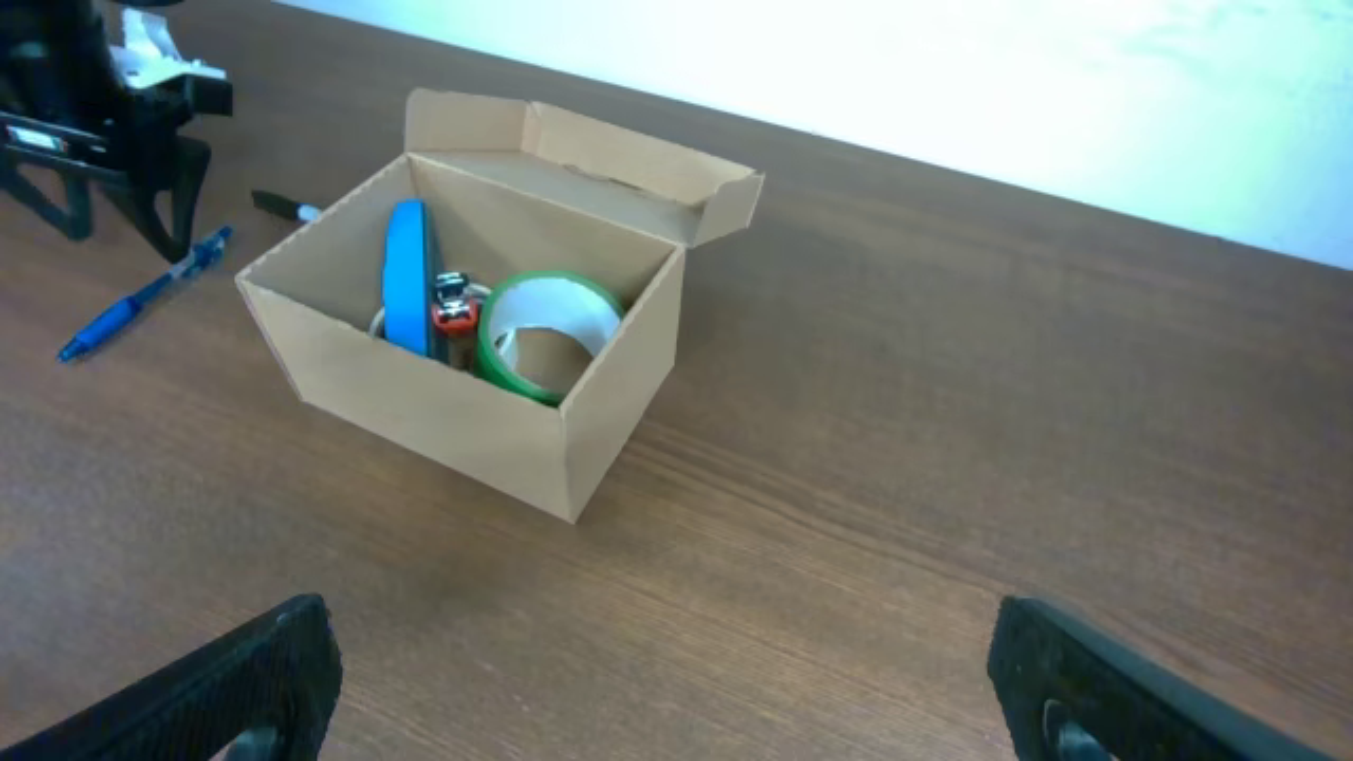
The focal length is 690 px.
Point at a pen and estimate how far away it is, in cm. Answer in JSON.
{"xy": [208, 250], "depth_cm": 49.5}
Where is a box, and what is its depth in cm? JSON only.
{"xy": [557, 191], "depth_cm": 43.6}
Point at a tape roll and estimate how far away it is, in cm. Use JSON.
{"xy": [561, 303], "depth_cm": 41.9}
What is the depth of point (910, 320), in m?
0.501
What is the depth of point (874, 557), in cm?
37.7
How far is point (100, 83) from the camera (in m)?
0.366
